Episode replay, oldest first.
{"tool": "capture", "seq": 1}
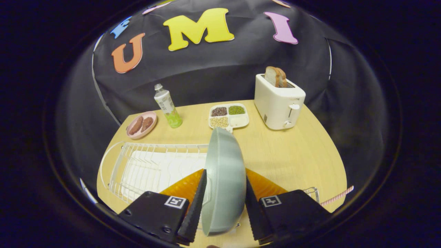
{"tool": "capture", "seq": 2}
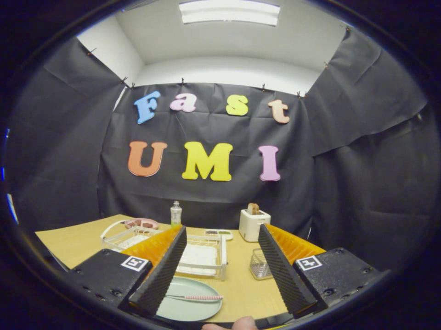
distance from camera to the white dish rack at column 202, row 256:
44 centimetres
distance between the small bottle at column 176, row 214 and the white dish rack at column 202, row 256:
33 centimetres
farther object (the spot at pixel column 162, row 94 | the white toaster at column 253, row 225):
the spot at pixel column 162, row 94
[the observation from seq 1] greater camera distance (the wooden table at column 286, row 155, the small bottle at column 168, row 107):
the small bottle
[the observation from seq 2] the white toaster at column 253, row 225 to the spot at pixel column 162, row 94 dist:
140 centimetres
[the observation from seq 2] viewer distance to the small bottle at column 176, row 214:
72 centimetres
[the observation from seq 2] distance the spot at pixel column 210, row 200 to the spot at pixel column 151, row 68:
196 centimetres
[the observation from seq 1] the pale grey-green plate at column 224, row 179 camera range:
9 centimetres
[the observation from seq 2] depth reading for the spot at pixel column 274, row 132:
112 centimetres
